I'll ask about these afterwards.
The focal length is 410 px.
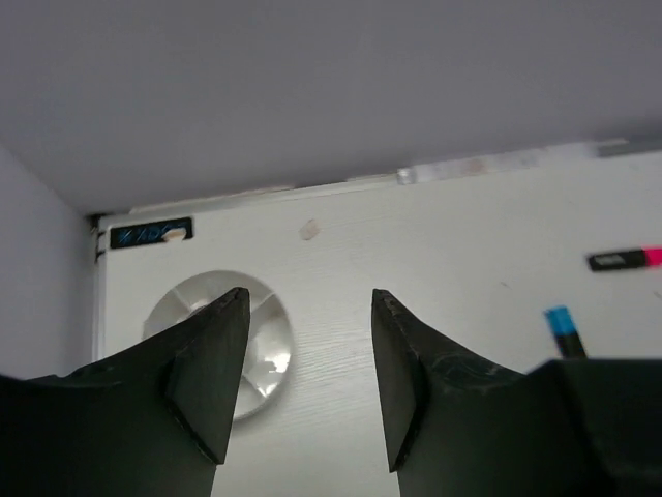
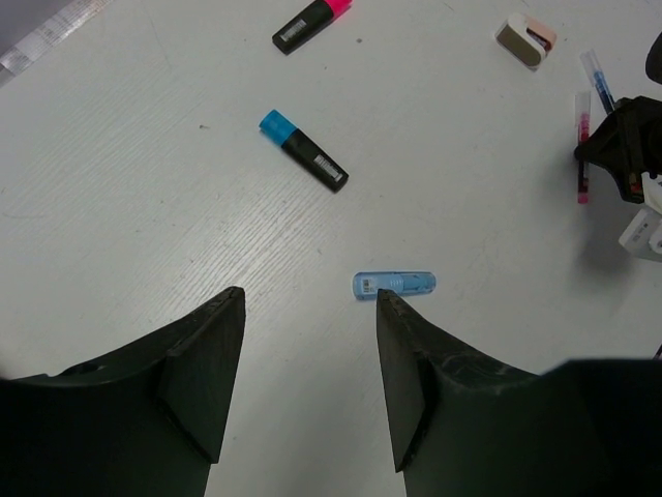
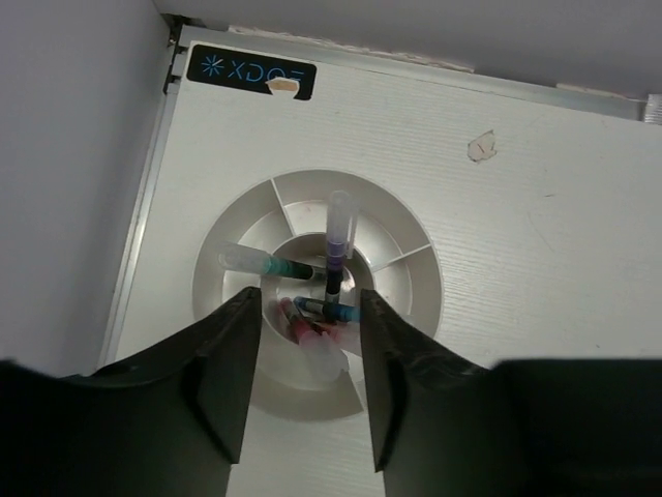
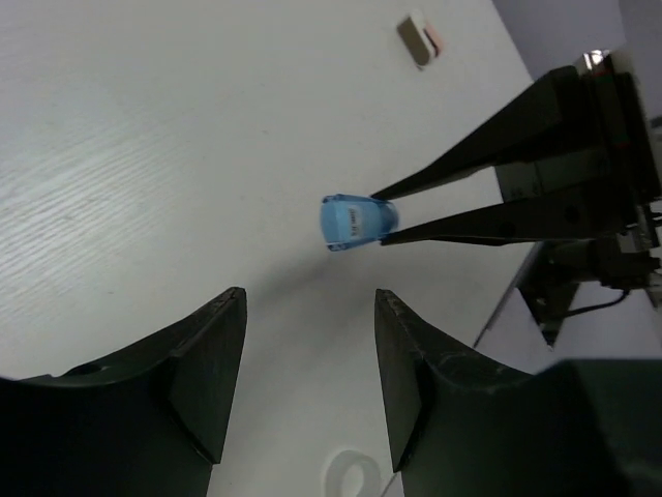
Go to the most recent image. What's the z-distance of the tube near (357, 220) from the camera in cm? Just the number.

19.8

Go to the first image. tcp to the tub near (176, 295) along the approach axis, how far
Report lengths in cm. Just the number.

14.6

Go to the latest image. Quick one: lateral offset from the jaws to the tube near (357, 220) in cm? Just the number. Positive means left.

-2.2

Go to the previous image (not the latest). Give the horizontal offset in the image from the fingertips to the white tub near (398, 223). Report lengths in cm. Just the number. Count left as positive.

-5.2

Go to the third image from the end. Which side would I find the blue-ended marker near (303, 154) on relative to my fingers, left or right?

left

